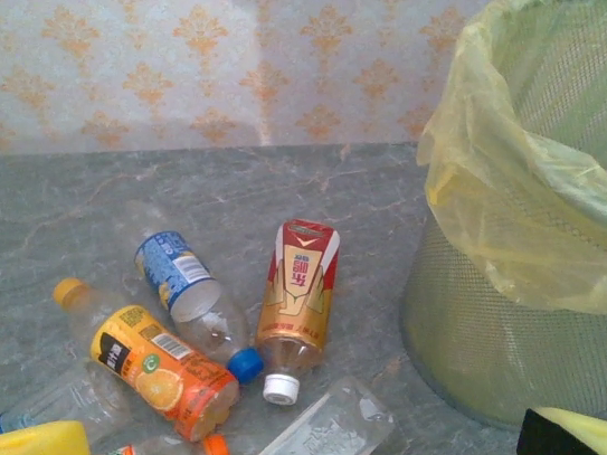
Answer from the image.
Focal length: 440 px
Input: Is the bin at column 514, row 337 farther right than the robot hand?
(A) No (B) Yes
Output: B
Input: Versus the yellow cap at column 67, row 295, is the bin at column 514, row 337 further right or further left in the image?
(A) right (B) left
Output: A
